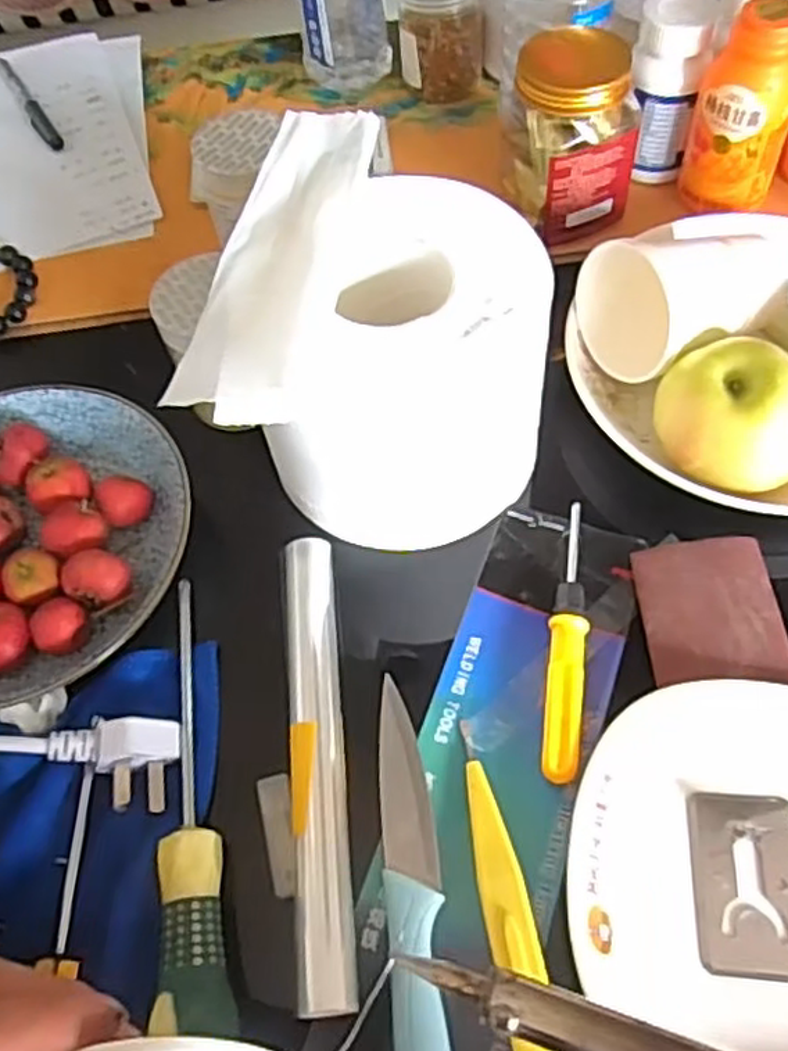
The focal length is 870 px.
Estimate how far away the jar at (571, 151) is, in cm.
51.6
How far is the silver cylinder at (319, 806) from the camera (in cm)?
37.7
